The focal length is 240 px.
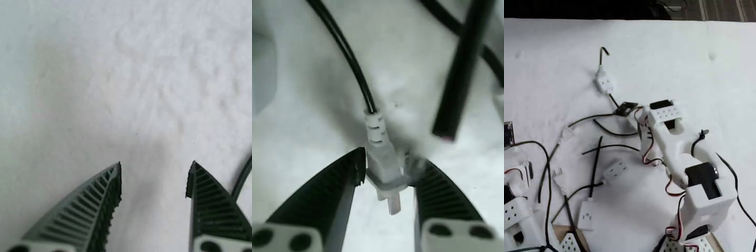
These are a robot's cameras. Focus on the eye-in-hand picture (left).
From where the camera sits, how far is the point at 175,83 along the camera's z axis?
0.15 metres

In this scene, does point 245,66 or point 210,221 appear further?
point 245,66

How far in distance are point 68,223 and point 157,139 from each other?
8.1 cm

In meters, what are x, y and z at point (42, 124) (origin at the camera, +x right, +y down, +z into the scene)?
(-0.059, -0.001, 0.172)

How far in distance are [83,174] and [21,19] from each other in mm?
131

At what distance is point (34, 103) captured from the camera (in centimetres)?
17.6

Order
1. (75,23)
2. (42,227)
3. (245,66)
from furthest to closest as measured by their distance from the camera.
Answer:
(75,23) → (245,66) → (42,227)

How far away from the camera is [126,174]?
0.15m

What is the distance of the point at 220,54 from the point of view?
0.15m

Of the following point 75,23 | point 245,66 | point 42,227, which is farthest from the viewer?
point 75,23

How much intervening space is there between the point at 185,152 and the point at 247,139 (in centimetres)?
3.7

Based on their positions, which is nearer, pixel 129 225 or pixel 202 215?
pixel 202 215

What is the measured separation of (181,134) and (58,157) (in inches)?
3.34

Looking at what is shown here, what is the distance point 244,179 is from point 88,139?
10.0 centimetres

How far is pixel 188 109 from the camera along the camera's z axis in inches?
5.89

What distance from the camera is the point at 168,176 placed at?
0.15 m

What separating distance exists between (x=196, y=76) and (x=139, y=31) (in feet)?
0.17

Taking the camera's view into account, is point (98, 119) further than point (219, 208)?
Yes

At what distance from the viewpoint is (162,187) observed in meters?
0.15

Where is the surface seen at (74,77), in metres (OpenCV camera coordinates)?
(-0.037, -0.035, 0.172)

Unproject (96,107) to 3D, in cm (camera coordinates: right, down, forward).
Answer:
(-2.0, -1.3, 16.4)

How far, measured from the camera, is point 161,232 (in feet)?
0.47

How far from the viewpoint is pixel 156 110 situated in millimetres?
154
